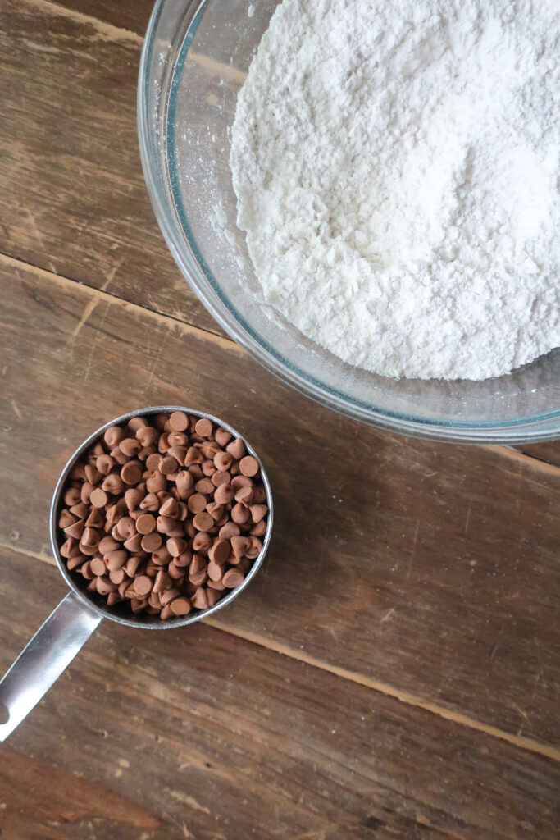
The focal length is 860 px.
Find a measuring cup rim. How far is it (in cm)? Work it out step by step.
Pixel: (143, 619)
Edges: (143, 627), (167, 406)
Apparent span = √((167 − 143)² + (627 − 406)²) = 222 px
Real span ≈ 8.3 cm
Distance from the camera = focal length × real span ÷ apparent span = 860 × 8.3 ÷ 222 = 32.2 cm
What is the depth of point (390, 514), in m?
0.350
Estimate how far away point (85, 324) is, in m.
0.351
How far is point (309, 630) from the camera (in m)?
0.349
